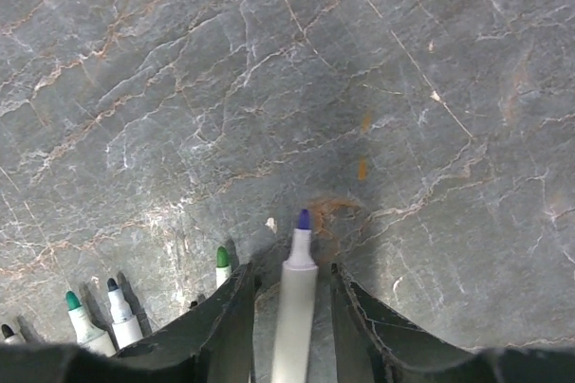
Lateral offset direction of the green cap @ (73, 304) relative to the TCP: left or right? The answer is left.
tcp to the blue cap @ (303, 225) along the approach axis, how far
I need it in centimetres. The blue cap @ (303, 225) is 1.3 cm ahead.
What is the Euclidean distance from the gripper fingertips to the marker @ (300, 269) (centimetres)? That's about 0.3 cm.
